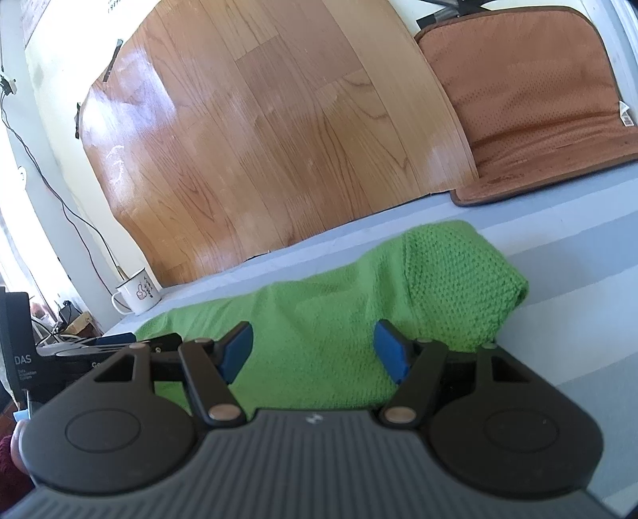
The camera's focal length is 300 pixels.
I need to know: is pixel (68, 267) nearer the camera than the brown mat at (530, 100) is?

No

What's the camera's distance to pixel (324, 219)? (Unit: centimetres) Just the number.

43.8

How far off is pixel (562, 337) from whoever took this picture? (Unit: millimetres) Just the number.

115

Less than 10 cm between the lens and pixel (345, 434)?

Yes

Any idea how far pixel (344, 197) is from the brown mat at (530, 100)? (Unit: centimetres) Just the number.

28.6

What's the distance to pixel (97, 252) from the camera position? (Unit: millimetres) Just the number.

708

